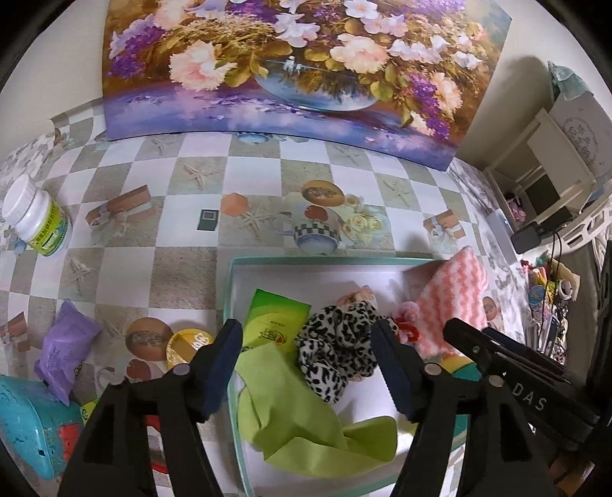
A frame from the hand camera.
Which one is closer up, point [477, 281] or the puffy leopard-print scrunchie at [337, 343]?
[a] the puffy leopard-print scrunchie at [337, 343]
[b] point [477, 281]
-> [a] the puffy leopard-print scrunchie at [337, 343]
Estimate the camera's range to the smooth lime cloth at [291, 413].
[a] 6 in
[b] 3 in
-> [a] 6 in
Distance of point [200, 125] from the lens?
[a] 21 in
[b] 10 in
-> [b] 10 in
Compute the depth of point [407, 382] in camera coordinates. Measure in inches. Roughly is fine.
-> 3 in
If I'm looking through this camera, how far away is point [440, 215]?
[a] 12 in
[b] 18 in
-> [a] 12 in
